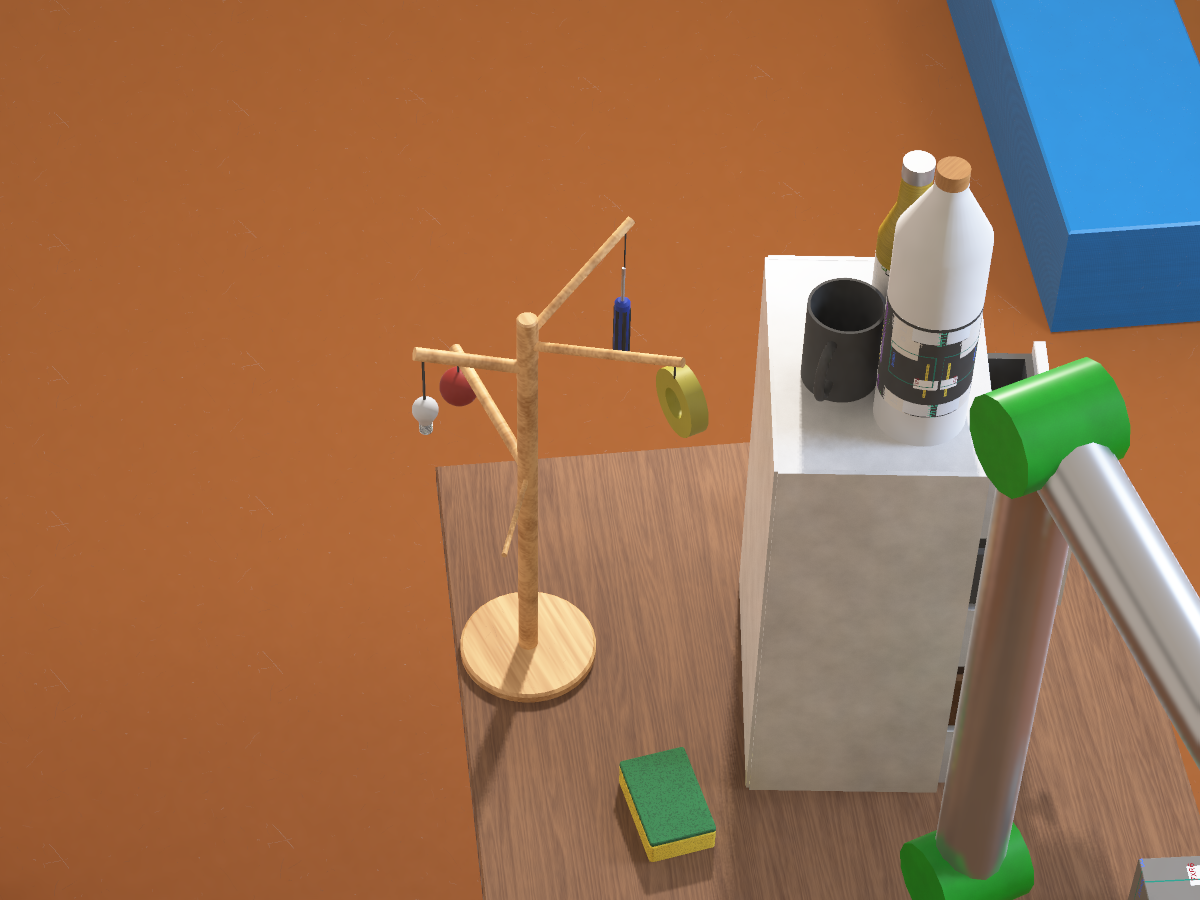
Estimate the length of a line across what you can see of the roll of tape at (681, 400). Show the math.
Actual span: about 6.7 cm
Endpoints: (671, 367), (693, 434)
Span in the image = sqrt((693 - 671)^2 + (434 - 367)^2) = 71 px
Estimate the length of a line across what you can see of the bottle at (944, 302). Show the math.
Actual span: about 8.6 cm
Endpoints: (887, 295), (983, 307)
Span in the image = sqrt((983 - 887)^2 + (307 - 295)^2) = 97 px
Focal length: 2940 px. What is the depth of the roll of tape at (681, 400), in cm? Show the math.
Depth = focal length * actual span / span in the image = 2940 * 6.7 / 71 = 277.4 cm
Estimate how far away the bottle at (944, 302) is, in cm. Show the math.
Depth = focal length * actual span / span in the image = 2940 * 8.6 / 97 = 260.7 cm
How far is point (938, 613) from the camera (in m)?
2.877
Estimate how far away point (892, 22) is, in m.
5.151
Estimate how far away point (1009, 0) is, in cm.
485.0
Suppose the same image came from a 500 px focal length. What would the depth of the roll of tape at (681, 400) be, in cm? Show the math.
Depth = focal length * actual span / span in the image = 500 * 6.7 / 71 = 47.2 cm
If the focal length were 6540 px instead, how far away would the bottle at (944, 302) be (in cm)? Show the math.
Depth = focal length * actual span / span in the image = 6540 * 8.6 / 97 = 579.8 cm
